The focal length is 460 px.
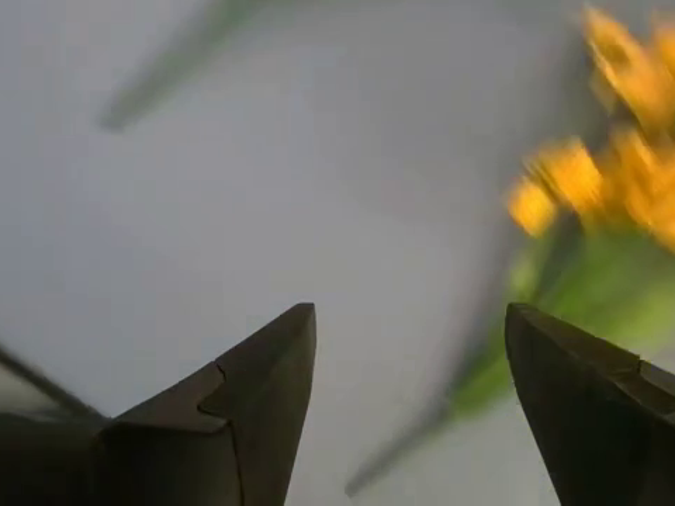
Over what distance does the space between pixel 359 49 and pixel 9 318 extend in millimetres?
307

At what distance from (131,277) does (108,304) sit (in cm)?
3.1

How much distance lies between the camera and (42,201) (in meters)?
0.282

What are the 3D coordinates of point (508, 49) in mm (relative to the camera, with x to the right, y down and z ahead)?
(66, -79, 171)

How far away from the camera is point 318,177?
8.60 inches

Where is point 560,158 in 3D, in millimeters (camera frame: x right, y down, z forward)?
(87, -37, 171)

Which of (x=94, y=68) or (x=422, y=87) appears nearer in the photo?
(x=422, y=87)

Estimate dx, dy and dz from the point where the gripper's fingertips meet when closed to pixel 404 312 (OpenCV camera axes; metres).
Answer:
(0.013, 0.013, 0.125)

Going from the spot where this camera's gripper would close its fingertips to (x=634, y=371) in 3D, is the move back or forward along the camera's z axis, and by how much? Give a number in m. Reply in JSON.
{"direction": "back", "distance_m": 0.040}

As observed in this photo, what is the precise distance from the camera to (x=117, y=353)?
31.7 centimetres

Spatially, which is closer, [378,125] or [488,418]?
[378,125]

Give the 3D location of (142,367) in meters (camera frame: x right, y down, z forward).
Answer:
(-0.127, 0.076, 0.315)

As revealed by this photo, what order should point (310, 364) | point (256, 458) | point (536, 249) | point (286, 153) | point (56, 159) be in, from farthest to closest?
point (56, 159), point (286, 153), point (536, 249), point (310, 364), point (256, 458)

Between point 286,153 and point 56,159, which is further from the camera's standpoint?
point 56,159

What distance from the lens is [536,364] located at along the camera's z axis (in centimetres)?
8.8

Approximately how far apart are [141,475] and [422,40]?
0.598ft

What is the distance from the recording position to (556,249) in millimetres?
191

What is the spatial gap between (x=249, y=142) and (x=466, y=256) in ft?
0.380

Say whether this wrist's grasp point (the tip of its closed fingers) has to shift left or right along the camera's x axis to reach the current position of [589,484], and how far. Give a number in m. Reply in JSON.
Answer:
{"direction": "right", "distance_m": 0.021}

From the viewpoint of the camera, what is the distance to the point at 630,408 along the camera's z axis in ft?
0.200

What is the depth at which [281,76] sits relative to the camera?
20.5cm

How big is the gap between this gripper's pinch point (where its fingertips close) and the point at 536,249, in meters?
0.112

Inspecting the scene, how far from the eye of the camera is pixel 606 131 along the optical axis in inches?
6.69

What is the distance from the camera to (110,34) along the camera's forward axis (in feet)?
0.737

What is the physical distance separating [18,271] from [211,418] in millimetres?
318

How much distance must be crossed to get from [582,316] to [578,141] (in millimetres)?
74

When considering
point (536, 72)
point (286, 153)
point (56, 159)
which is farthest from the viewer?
point (56, 159)
